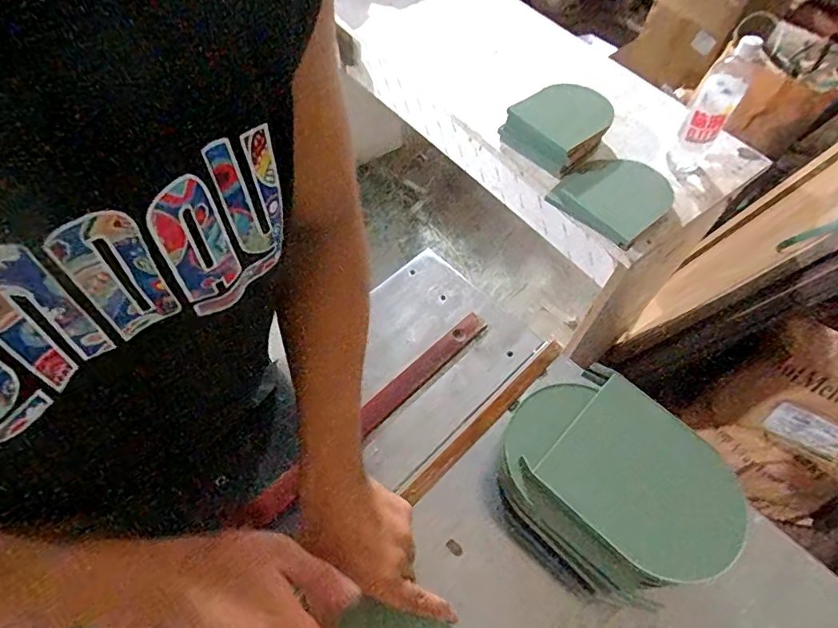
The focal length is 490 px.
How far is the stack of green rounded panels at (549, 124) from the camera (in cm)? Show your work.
Edge pixels: (515, 103), (590, 155)
True span ≈ 16.4 cm
Apparent span = √((590 − 515)² + (155 − 103)²) = 91 px
Distance from the camera = focal length × true span ÷ apparent span = 490 × 16.4 ÷ 91 = 88.3 cm
